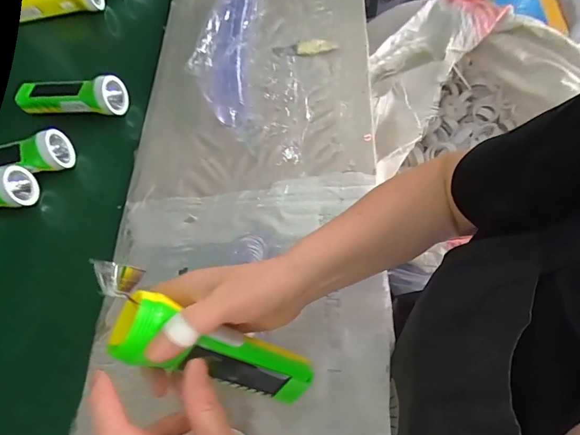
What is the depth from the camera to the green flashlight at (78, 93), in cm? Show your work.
Opposite edges: (16, 92), (129, 96)
Physical span across the view ≈ 15.9 cm
Apparent span = √((129 - 16)² + (96 - 92)²) = 113 px
Focal length ≈ 380 px
Depth = focal length × physical span / apparent span = 380 × 15.9 / 113 = 53.5 cm
